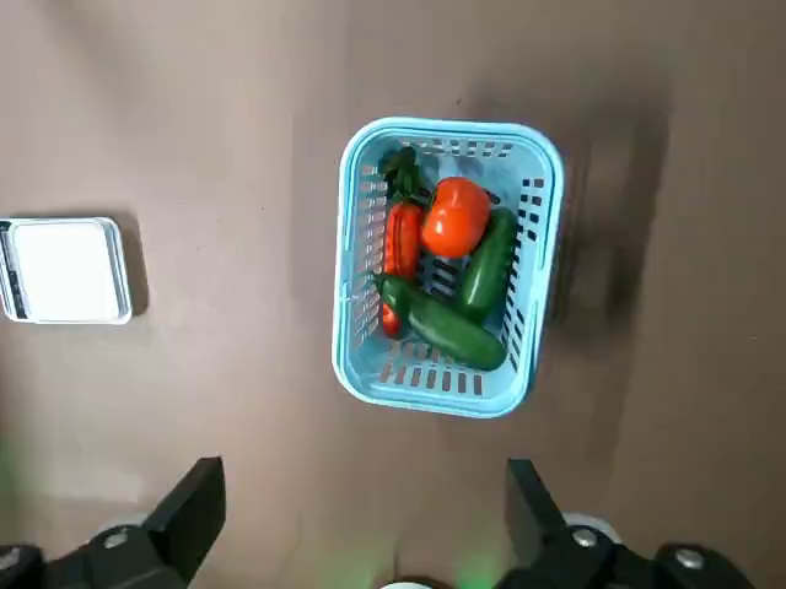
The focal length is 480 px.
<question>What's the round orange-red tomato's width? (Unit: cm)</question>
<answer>6.5 cm.</answer>
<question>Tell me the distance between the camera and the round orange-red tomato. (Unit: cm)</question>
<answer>49.9 cm.</answer>
